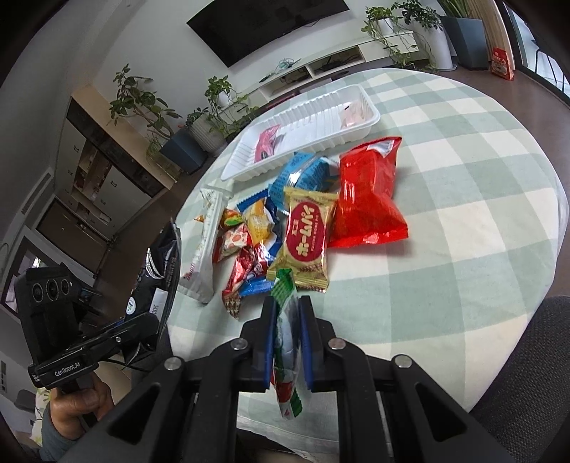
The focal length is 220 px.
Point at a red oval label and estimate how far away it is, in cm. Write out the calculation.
Pixel: (305, 227)
Edges: (287, 229), (324, 234)
Size in the image = sqrt((324 - 287)**2 + (234 - 229)**2) = 37 px
Actual size ~ 3.2 cm
Distance from the camera = focal length * actual size / size in the image = 220 * 3.2 / 37 = 19.0 cm
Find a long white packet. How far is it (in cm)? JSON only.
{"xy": [196, 282], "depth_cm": 23.3}
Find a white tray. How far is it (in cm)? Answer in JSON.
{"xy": [309, 127], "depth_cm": 37.0}
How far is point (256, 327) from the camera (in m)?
0.091
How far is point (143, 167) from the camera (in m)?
2.578
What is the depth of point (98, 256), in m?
3.537
